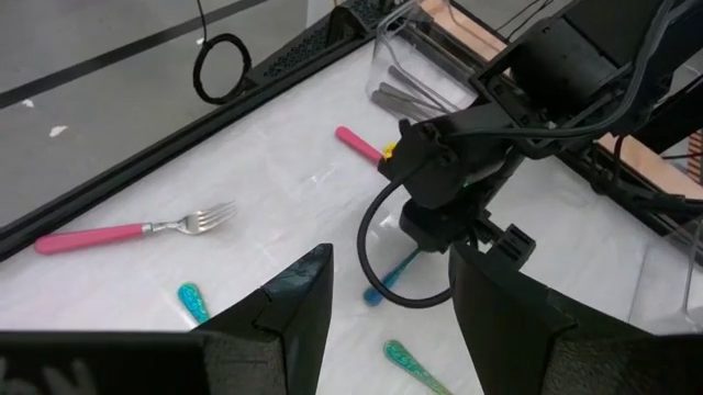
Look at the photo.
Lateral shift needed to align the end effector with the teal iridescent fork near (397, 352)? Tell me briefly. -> It's 34 mm right.
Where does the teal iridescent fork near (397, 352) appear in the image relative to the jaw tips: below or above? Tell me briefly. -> In the image, the teal iridescent fork near (397, 352) is below the jaw tips.
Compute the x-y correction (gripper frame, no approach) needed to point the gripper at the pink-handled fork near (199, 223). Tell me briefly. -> Move 182 mm left and 102 mm down.
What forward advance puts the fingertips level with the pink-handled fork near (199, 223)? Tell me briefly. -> Around 263 mm forward.
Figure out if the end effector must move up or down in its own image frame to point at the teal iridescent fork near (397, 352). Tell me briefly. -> Looks like down.
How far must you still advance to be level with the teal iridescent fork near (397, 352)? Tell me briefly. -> About 200 mm.
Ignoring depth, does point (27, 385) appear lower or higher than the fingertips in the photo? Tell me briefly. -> Point (27, 385) is lower in the photo.
